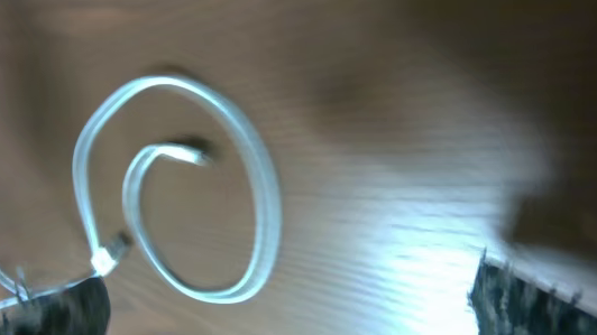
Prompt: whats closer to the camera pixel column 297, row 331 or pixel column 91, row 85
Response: pixel column 297, row 331

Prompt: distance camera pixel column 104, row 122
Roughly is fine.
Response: about 0.21 m

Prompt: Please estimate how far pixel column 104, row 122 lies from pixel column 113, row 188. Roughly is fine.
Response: about 0.04 m

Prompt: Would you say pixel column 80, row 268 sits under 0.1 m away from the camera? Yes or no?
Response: no

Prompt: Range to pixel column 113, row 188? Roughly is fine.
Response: about 0.22 m

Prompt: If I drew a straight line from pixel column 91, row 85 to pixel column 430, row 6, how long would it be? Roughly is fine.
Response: about 0.19 m

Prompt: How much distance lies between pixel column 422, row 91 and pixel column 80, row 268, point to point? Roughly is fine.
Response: about 0.28 m

